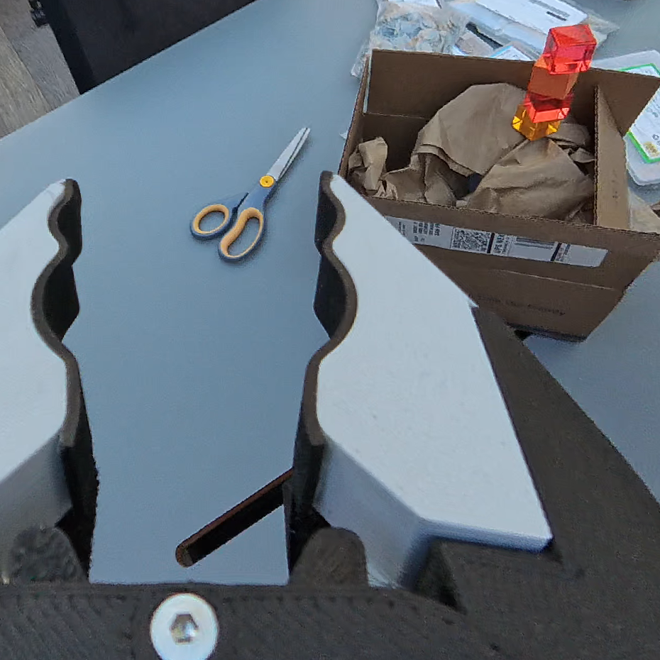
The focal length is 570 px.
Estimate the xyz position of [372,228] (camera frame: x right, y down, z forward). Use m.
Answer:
(0.007, -0.020, 0.113)

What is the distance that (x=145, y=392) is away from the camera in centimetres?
56.8

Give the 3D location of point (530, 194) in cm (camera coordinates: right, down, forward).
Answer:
(16.2, -11.8, 51.8)

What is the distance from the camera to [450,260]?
510 millimetres

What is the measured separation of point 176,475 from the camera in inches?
21.26

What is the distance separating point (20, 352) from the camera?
0.08 meters

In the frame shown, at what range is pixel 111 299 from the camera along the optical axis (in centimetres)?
60.4

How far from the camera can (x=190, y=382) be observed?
0.57m

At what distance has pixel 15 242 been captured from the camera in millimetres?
96

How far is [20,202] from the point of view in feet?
2.14

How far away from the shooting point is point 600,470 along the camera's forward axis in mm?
80
